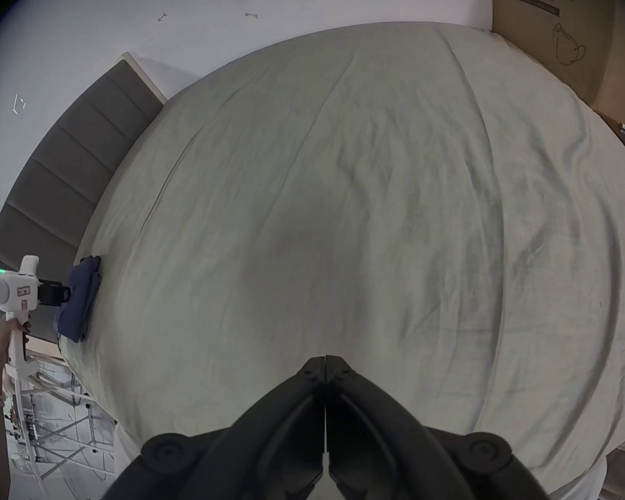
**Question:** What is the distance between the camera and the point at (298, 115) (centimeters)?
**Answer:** 30.2 cm

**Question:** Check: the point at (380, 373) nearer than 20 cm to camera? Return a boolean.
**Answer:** True

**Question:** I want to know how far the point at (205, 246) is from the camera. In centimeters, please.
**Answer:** 24.4 cm

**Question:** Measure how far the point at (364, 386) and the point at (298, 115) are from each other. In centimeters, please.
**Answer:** 34.2 cm

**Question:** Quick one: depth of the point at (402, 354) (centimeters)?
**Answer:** 14.0 cm

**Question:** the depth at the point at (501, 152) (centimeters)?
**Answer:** 18.0 cm

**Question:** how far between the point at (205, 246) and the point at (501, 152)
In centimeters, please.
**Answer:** 35.5 cm

